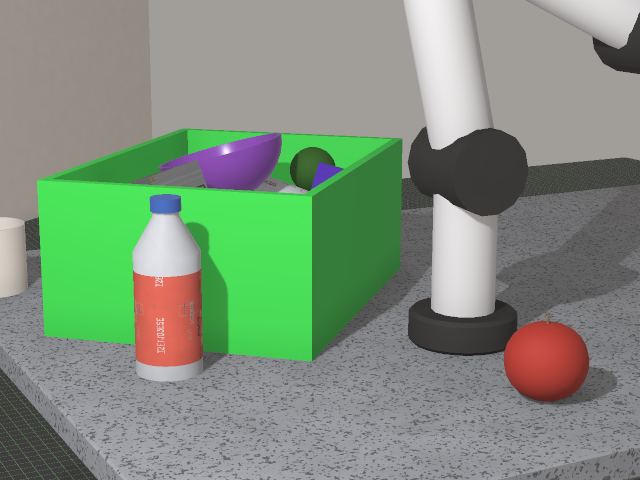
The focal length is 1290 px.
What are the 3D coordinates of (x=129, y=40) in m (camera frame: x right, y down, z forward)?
(-0.936, -0.980, 6.345)

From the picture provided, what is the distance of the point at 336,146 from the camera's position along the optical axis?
1.657 m

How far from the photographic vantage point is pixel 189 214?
130.9cm

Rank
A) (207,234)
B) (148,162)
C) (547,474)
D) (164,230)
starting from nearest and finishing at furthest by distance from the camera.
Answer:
(547,474) < (164,230) < (207,234) < (148,162)

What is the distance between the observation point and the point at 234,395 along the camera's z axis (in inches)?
47.57

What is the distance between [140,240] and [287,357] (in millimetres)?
198

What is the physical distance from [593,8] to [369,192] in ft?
1.175

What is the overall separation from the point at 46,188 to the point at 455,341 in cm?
45.3

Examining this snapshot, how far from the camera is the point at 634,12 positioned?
1.259 m

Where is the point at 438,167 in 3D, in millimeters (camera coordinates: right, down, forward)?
(119, -73, 1302)

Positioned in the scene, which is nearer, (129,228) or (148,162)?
(129,228)

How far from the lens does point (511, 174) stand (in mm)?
1303

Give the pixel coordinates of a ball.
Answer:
(308, 166)

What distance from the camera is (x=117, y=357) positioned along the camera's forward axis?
1.317 meters

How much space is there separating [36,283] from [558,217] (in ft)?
2.694

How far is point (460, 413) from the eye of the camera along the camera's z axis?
1.163 metres

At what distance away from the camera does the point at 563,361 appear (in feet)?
3.799

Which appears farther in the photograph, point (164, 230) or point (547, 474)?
point (164, 230)
